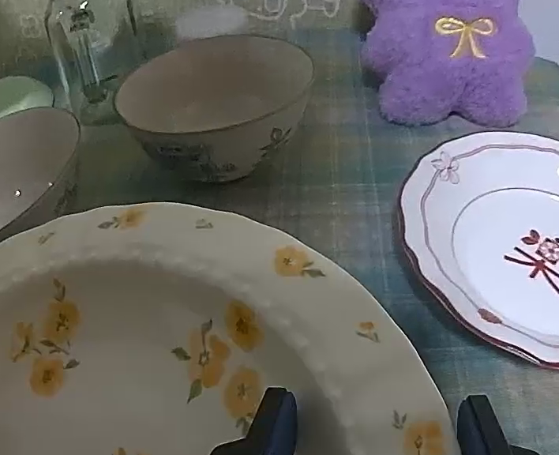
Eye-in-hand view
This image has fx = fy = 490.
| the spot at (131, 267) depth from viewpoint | 152 mm |
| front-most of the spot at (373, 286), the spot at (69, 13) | the spot at (373, 286) |
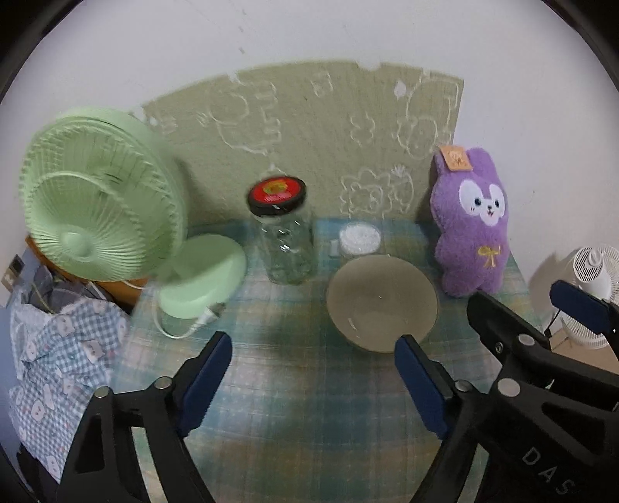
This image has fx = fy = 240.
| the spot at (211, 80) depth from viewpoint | 231 mm |
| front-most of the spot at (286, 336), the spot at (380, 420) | the spot at (380, 420) |
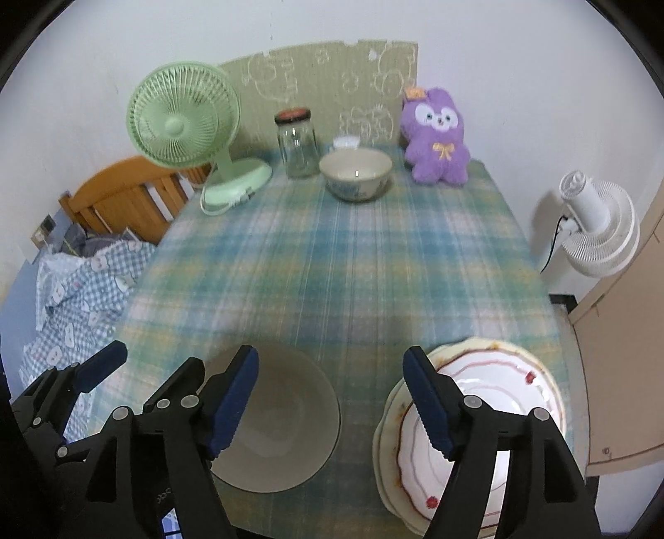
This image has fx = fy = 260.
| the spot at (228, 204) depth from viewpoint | 479 mm |
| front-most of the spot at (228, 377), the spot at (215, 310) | the spot at (228, 377) |
